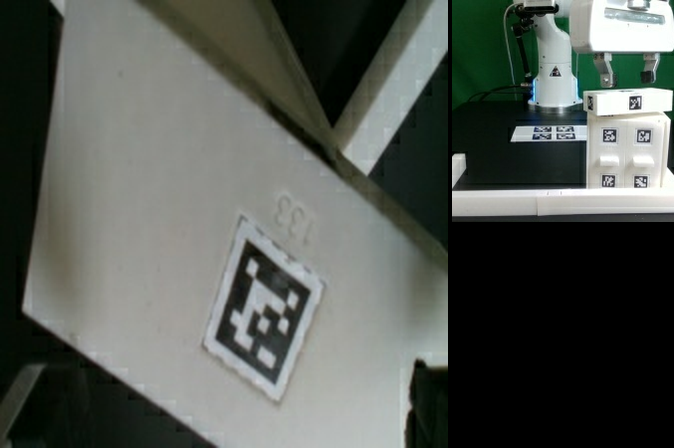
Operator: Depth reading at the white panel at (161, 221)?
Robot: 8.1 centimeters
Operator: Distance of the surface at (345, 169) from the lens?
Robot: 8.7 centimeters
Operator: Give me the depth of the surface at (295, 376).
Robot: 9.1 centimeters
